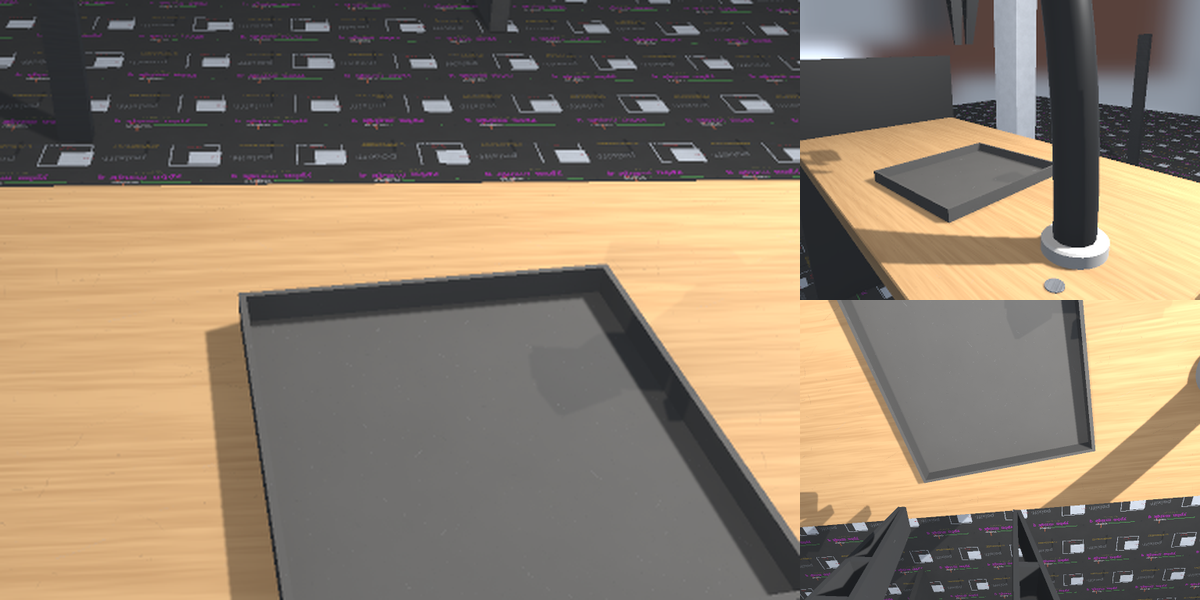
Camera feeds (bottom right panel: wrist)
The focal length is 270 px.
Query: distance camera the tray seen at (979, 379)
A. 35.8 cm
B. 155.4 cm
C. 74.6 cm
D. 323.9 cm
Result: A
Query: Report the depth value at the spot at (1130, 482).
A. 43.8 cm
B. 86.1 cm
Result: A
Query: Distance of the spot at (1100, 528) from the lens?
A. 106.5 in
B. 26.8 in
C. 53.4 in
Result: C
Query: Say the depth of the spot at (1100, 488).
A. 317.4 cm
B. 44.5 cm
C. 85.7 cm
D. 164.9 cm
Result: B
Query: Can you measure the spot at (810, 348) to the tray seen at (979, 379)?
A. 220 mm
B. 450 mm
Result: A
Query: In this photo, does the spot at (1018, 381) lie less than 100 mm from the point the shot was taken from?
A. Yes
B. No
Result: B
